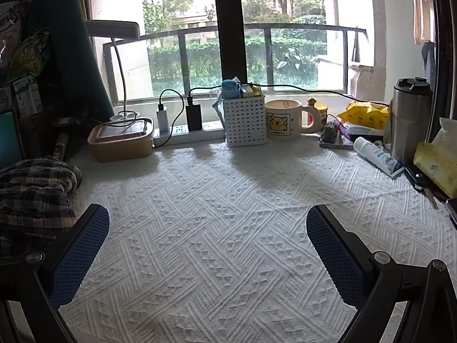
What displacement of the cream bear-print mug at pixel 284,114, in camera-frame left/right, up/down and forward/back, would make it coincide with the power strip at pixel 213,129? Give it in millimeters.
left 158, then down 33, then forward 81
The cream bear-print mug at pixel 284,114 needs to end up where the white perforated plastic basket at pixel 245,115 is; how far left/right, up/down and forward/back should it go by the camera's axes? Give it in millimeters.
left 90, then down 6, then back 1
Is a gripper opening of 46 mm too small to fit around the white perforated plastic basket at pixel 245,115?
yes
